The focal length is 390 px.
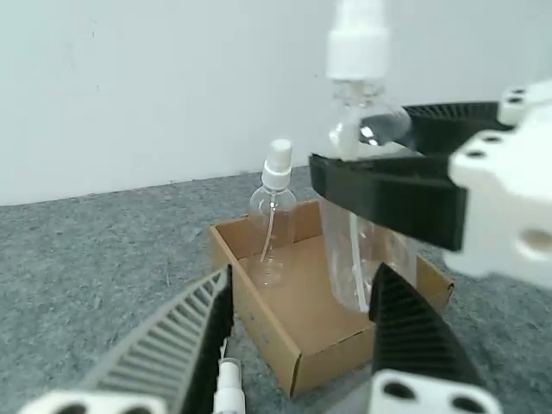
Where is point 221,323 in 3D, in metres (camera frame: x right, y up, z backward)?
(-0.015, -0.031, -0.106)

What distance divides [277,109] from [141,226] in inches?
8.79

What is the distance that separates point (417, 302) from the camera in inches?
4.08

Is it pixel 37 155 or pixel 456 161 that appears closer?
pixel 456 161

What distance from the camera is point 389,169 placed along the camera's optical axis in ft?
0.421

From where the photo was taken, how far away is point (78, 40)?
0.376m

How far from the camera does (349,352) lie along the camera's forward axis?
27.8 centimetres

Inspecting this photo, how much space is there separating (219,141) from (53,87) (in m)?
0.186

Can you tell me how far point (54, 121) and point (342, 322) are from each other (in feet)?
1.149

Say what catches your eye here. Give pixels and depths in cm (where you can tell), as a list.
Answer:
- clear bottle [360,250]
- open cardboard box [259,324]: 29.1 cm

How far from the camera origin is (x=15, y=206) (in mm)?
428

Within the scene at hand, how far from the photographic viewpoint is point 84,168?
17.42 inches

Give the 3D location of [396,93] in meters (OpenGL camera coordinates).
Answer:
(0.177, 0.168, -0.567)

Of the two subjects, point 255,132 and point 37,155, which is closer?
point 37,155

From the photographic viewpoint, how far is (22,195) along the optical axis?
43.0 centimetres

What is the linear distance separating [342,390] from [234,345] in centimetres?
8.8

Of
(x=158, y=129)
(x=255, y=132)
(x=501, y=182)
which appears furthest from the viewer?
(x=255, y=132)

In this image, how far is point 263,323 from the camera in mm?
283
